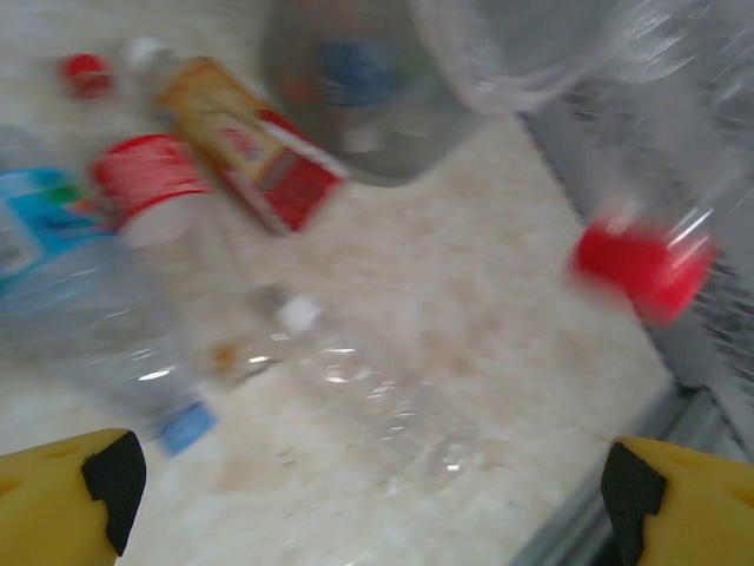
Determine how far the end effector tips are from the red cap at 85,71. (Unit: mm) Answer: 336 mm from the fingertips.
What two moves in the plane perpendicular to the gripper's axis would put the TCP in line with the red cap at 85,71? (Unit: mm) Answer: To line the gripper up with the red cap at 85,71 in its own frame, it should move 192 mm to the left and 67 mm up.
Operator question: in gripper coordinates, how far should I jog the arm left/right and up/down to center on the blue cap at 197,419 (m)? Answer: It's 0.095 m to the left and 0.102 m down in the gripper's frame.
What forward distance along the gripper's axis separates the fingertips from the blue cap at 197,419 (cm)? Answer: 12.3 cm in the pointing direction.
